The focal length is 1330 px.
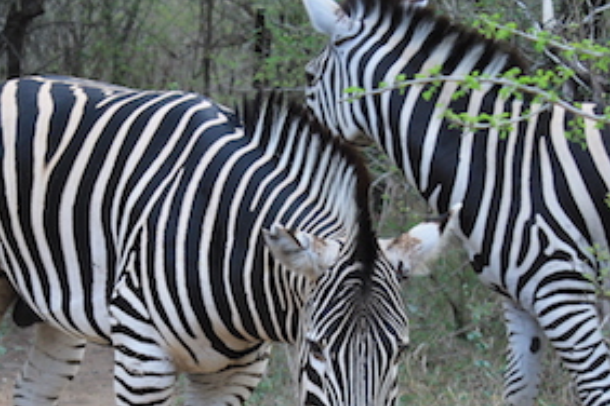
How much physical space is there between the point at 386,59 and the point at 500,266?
1.20m

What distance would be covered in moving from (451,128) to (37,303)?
222cm

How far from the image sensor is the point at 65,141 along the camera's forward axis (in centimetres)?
554

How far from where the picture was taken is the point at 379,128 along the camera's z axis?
6725 mm

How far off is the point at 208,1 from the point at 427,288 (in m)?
8.23

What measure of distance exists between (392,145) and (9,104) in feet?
6.39

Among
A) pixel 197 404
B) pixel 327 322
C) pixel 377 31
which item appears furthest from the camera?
pixel 377 31

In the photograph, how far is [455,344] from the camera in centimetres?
993

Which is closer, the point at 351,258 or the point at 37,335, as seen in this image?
the point at 351,258

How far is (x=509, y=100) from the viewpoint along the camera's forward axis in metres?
6.58

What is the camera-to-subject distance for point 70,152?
5.49m

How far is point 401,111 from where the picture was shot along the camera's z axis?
6.58 metres

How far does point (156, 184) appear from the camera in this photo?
5138 millimetres

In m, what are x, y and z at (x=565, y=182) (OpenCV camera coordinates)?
(1.18, -0.09, 6.21)

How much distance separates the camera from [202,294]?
4.76 metres

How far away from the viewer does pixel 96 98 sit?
5.75 metres

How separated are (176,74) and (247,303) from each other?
18.1m

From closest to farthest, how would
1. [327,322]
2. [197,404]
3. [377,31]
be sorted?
[327,322] < [197,404] < [377,31]

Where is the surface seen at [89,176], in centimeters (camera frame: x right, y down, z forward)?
(-88, -11, 539)

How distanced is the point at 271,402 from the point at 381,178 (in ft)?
5.50

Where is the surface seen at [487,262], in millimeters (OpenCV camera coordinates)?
(844, 279, 6272)

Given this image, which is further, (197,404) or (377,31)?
(377,31)
